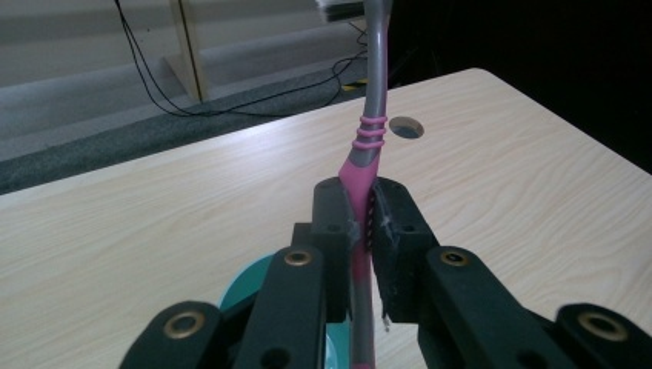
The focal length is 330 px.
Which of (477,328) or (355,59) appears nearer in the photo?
(477,328)

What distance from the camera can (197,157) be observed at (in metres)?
0.390

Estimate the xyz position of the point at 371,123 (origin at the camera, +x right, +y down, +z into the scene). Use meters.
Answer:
(0.012, -0.016, 0.089)

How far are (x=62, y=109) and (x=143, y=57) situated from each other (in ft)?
1.555

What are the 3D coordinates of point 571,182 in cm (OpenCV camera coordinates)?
(31.5, -0.3, 42.6)

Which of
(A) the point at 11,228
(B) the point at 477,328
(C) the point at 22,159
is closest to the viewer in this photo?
(B) the point at 477,328

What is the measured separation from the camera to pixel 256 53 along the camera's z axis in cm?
189.4

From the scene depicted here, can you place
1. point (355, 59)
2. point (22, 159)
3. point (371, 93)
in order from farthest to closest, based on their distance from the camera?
point (355, 59)
point (22, 159)
point (371, 93)

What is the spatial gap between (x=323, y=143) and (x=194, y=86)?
1.277 m

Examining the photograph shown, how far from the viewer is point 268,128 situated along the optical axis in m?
0.438

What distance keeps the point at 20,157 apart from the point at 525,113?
5.227 feet

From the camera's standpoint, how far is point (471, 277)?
6.5 centimetres

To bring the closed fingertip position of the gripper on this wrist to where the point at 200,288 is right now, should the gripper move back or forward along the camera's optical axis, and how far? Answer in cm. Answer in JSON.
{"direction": "forward", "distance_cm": 17.5}

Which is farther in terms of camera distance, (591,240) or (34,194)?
(591,240)

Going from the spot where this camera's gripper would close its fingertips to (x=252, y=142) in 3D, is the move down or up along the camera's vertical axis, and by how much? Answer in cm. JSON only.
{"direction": "up", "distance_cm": 6.1}

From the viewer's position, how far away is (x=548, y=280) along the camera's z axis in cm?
32.6

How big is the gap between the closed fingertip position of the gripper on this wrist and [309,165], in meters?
0.289

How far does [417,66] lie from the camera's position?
151.9 cm

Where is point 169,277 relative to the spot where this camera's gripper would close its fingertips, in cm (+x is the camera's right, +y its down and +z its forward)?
(-14.7, 7.4, 17.8)

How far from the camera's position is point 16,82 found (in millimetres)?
1089

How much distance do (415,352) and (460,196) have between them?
0.192m

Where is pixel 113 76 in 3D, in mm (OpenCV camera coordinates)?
(-1021, -521, 1586)

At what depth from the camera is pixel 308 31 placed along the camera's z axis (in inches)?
83.37

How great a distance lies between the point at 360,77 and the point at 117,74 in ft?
4.031

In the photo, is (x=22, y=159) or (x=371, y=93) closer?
(x=371, y=93)

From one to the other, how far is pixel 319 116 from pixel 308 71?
1.464 metres

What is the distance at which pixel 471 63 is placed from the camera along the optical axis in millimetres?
1294
